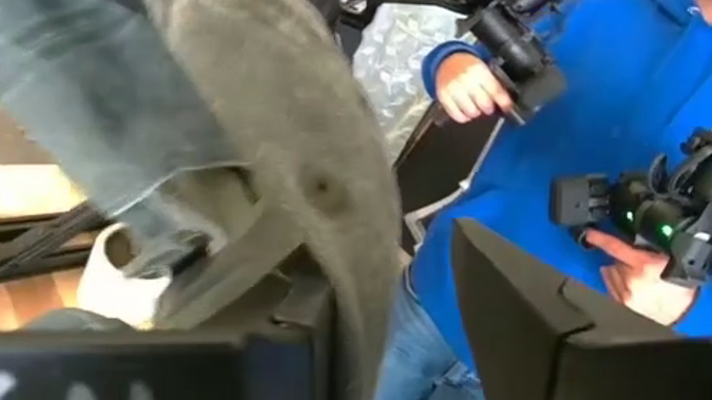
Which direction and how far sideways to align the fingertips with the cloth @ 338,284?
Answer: 0.6 inches left
